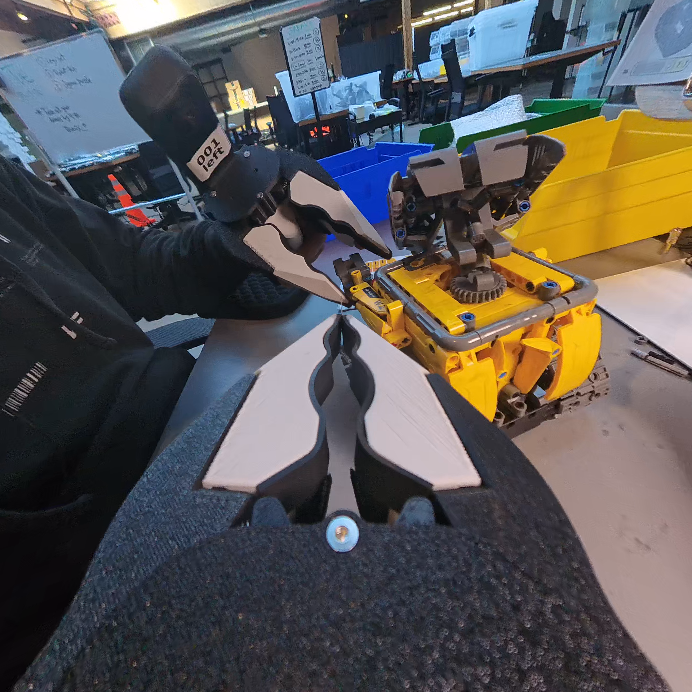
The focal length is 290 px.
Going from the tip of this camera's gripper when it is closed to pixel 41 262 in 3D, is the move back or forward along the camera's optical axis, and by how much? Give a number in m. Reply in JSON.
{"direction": "forward", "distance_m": 0.111}

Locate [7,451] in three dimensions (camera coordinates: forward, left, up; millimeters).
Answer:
(193, 225, -70)

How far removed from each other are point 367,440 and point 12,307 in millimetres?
310

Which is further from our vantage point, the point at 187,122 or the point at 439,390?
the point at 187,122

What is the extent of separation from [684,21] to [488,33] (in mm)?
4239

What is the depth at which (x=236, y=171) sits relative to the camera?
24.0cm

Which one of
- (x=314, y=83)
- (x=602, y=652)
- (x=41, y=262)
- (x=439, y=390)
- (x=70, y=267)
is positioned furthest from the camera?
(x=314, y=83)

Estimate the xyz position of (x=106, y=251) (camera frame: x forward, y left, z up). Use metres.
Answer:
(0.355, 0.294, 0.115)

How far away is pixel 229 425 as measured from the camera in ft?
0.252

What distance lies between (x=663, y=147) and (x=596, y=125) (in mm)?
94

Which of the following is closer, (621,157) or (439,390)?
(439,390)

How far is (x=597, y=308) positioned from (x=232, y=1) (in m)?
7.618

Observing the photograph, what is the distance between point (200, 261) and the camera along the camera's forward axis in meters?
0.357

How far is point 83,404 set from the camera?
0.243m

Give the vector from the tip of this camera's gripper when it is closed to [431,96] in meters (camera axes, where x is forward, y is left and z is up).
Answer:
(3.507, -1.079, 3.136)

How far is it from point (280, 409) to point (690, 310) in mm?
371

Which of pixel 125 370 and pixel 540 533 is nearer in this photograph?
pixel 540 533

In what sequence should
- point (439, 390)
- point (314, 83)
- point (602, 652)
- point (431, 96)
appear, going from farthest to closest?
point (431, 96)
point (314, 83)
point (439, 390)
point (602, 652)

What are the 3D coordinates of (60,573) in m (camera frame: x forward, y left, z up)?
(0.187, 0.184, -0.147)

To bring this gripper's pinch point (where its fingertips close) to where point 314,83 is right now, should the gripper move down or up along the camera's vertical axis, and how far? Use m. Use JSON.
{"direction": "up", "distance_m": 1.666}

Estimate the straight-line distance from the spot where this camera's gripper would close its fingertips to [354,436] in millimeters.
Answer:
121

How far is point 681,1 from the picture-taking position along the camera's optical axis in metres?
0.218

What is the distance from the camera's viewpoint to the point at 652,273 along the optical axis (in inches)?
11.91

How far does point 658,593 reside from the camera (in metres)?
0.140

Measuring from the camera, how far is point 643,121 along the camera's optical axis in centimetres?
41.5

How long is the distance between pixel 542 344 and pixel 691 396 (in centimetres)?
16.1

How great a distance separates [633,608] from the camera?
0.452 ft
